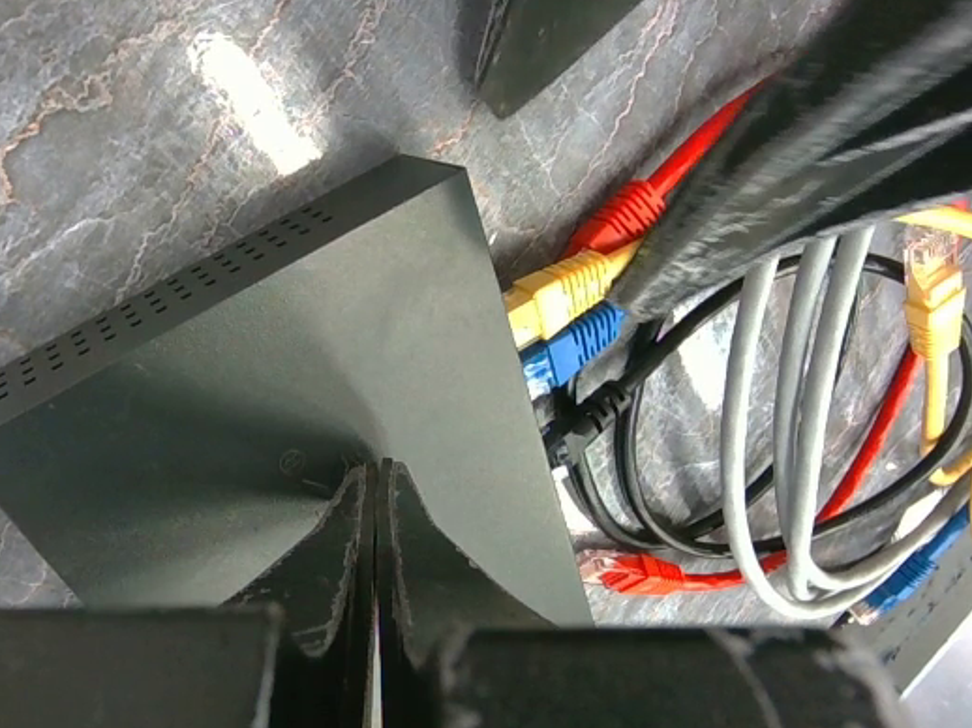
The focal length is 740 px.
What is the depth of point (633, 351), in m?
0.210
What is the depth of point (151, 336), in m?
0.122
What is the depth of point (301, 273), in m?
0.129
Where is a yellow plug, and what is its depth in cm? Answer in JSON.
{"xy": [554, 295], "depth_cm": 16.8}
